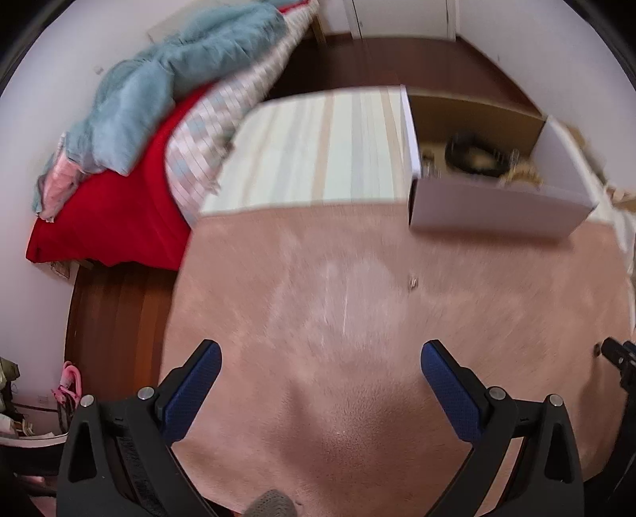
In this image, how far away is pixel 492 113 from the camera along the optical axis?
16.5cm

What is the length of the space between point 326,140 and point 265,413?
298 millimetres

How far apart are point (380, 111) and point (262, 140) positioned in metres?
0.17

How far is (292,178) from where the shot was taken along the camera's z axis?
257 mm

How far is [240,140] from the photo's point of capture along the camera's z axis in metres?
0.31

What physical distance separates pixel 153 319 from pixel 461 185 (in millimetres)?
1030

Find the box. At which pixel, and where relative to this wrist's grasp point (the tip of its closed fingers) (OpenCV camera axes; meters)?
(497,206), offset (0.136, -0.083, 0.015)

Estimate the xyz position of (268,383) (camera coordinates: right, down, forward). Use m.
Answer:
(-0.043, 0.095, 0.186)

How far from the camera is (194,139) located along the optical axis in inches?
12.78

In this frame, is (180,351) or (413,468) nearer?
(413,468)

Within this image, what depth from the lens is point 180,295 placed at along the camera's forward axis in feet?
0.78

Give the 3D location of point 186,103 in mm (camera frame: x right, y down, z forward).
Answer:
(-262, -326, 343)

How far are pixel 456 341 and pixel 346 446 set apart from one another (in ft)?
0.39

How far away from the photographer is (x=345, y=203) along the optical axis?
23.0 cm

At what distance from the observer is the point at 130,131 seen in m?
0.26

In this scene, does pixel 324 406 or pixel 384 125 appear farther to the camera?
pixel 384 125

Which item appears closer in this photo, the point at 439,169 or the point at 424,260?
the point at 424,260

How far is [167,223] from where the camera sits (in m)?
0.38

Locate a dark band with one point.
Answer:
[471,152]
